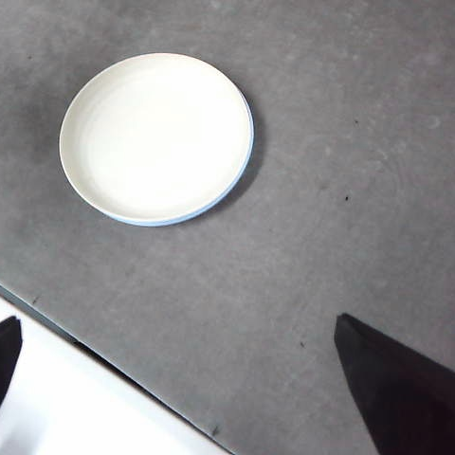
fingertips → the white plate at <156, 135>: 375 mm
